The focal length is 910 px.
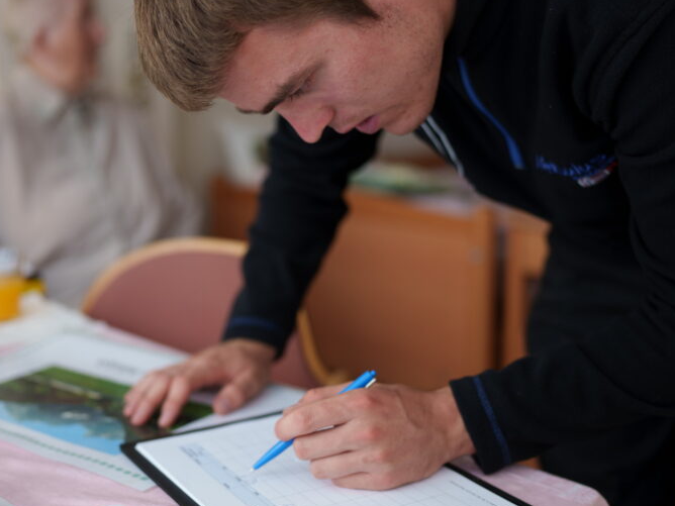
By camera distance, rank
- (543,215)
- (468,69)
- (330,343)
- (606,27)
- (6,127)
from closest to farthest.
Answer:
(606,27) < (468,69) < (543,215) < (6,127) < (330,343)

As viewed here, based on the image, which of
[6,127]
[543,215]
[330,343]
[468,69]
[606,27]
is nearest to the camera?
[606,27]

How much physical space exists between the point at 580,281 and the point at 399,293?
1.55 meters

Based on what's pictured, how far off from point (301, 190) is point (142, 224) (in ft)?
4.65

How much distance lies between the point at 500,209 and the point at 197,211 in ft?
2.98

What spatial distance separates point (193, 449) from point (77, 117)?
183 cm

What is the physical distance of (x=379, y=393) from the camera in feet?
2.78

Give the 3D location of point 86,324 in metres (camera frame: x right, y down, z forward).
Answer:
(-0.38, 0.11, 1.37)

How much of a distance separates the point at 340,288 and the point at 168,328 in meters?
1.38

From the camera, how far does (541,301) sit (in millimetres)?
1318

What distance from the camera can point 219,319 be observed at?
60.5 inches

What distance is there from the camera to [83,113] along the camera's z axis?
2536 millimetres

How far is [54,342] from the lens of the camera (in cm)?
125

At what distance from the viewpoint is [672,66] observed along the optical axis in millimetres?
746

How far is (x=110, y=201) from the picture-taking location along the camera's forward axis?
2.51 meters

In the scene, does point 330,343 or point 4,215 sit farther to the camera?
point 330,343

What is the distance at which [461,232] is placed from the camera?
2.54 m

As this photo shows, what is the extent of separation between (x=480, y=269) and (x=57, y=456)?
5.70 ft

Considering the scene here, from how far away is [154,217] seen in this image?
2.60m

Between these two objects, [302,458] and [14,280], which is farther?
[14,280]

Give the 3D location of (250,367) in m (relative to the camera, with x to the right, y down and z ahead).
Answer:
(-0.10, 0.14, 1.08)

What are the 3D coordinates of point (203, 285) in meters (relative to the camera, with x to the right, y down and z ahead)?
(-0.23, 0.06, 1.56)

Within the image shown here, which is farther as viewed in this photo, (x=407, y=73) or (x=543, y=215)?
(x=543, y=215)
